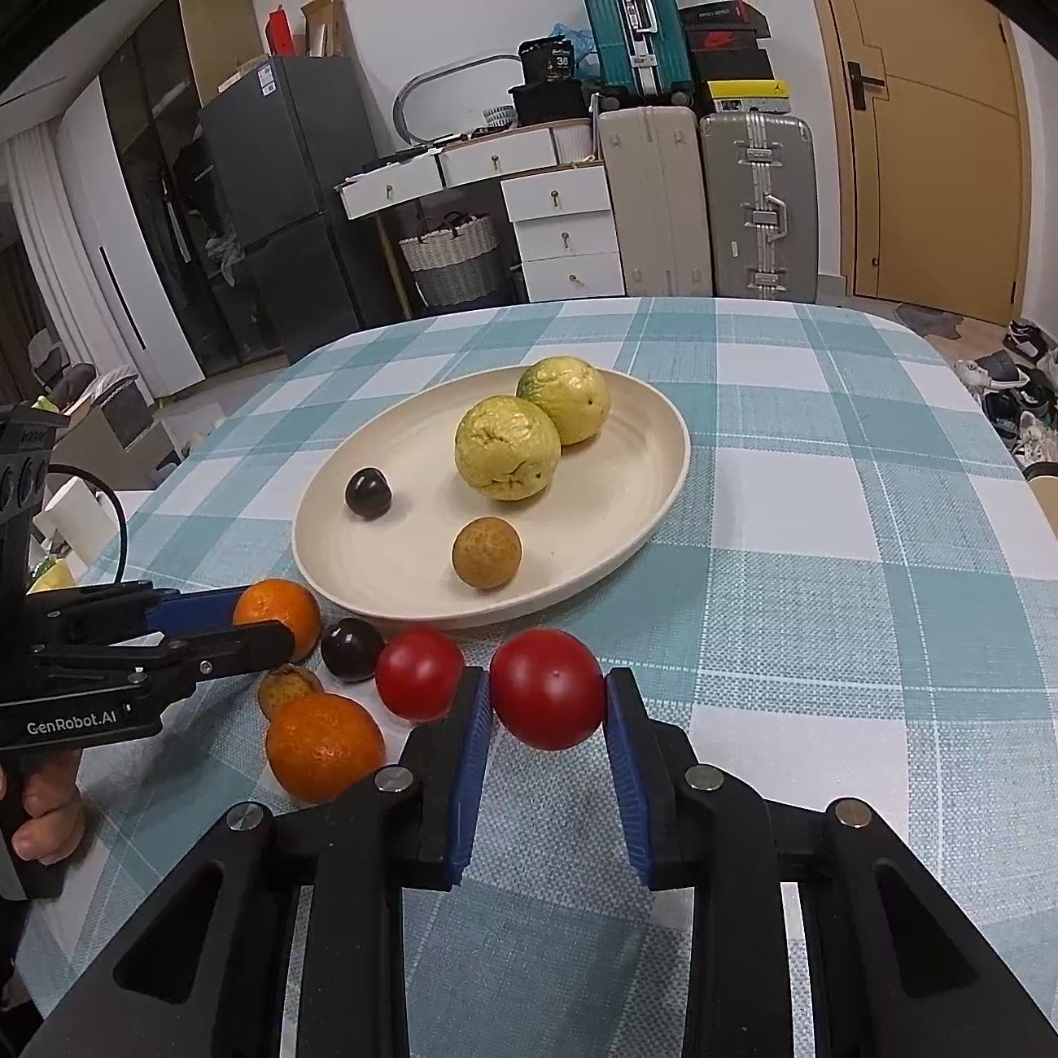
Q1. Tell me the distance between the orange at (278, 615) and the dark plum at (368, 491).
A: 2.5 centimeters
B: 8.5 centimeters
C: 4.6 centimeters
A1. B: 8.5 centimeters

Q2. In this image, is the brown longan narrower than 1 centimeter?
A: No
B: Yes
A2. A: No

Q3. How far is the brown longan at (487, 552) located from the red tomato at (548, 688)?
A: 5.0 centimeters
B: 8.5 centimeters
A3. B: 8.5 centimeters

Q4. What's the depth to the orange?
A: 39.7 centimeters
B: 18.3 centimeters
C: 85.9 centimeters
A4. B: 18.3 centimeters

